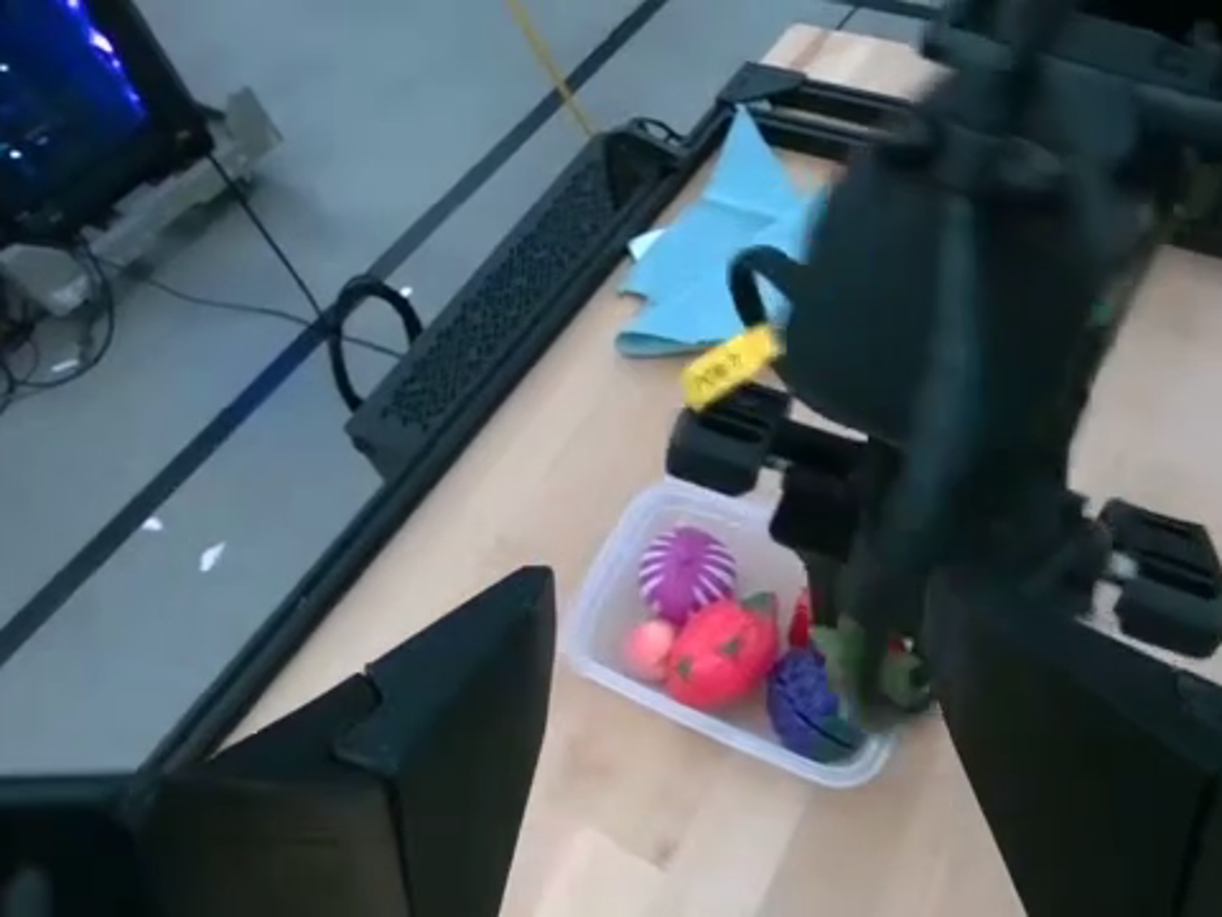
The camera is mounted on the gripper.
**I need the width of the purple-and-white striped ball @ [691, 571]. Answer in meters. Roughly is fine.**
0.05 m.

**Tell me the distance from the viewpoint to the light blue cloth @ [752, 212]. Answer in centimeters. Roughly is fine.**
65 cm.

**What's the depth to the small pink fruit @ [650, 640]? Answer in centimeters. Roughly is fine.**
44 cm.

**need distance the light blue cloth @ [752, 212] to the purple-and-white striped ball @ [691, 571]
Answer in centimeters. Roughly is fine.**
33 cm.

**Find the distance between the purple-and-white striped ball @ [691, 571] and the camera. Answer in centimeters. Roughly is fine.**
45 cm.

